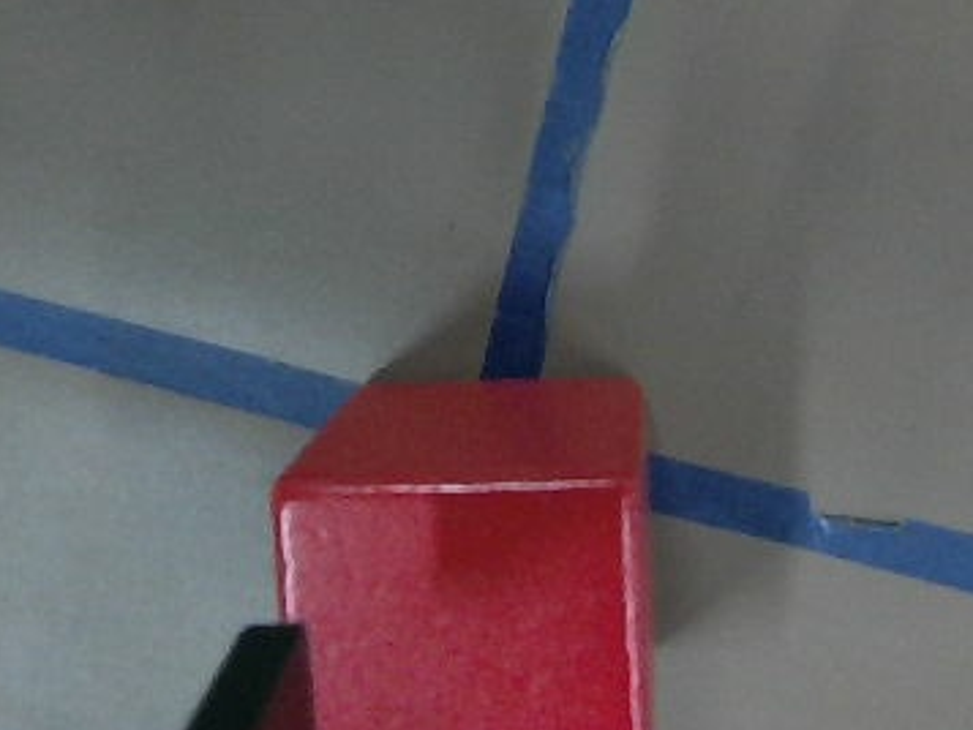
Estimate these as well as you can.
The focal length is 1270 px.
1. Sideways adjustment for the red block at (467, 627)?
Close to 29 mm to the left.
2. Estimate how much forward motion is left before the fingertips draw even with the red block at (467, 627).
About 9 mm along the axis.
